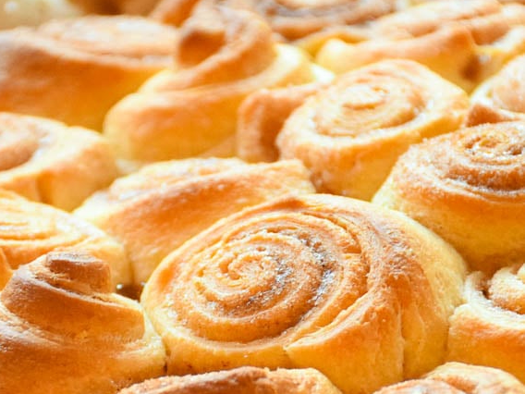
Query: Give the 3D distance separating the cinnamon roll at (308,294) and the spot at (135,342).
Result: 3.6 cm
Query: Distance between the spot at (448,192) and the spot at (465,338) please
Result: 4.0 cm
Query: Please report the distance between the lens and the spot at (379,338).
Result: 38.3 cm
